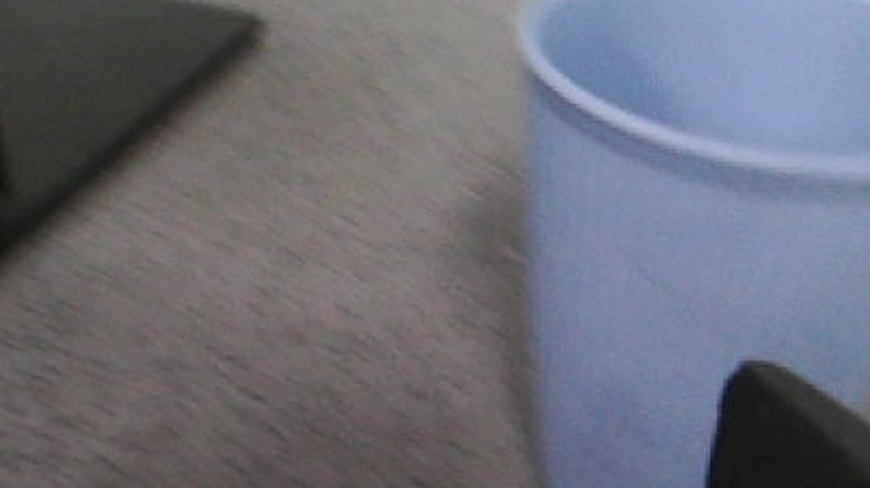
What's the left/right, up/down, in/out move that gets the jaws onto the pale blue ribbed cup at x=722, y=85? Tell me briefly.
Should be 0.078 m to the right, 0.008 m up and 0.109 m forward.
